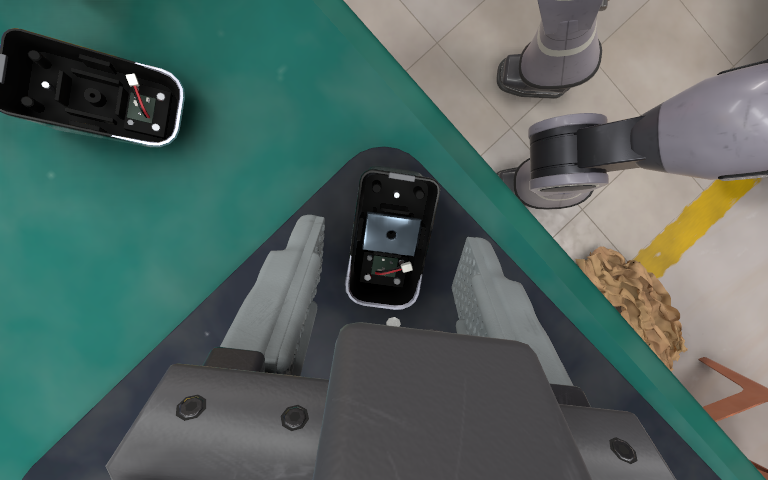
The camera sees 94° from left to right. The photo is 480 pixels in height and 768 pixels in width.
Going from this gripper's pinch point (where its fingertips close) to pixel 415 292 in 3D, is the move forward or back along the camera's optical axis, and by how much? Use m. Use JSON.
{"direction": "forward", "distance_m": 0.027}

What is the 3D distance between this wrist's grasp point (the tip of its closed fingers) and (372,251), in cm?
3.3

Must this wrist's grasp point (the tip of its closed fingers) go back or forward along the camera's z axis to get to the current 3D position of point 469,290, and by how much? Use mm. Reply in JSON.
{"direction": "back", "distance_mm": 19}

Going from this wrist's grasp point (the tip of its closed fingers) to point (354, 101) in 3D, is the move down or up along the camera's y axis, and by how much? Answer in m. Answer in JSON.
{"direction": "up", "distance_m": 0.084}

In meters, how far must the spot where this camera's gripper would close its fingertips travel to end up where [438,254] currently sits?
0.056

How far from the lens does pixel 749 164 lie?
37.9 cm

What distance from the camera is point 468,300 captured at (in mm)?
137

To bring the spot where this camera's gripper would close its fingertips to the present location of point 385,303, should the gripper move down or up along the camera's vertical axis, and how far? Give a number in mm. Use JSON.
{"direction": "down", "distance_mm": 27}

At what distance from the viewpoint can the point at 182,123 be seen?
19.7cm

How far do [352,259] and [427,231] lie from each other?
40mm

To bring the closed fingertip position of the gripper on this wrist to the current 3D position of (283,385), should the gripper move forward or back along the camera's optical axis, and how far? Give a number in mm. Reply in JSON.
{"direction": "back", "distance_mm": 90}

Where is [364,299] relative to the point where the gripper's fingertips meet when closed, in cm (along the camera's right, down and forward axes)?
(-1.4, 2.5, 3.0)

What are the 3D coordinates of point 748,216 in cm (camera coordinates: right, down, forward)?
(104.1, -6.7, 102.8)

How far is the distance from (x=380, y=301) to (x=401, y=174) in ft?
0.222

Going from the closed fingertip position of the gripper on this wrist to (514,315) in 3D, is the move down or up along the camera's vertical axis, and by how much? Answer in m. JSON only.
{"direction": "down", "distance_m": 0.017}

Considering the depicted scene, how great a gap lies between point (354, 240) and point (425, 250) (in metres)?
0.035

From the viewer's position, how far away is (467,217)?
207mm

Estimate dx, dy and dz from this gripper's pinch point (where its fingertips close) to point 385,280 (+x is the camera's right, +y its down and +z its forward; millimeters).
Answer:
(-3, 16, 36)

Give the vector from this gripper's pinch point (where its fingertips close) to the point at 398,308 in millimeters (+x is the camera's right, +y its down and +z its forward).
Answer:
(4, 30, 29)

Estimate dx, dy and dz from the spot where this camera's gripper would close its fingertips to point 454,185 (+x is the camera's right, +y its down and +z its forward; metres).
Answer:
(0.037, -0.038, 0.050)
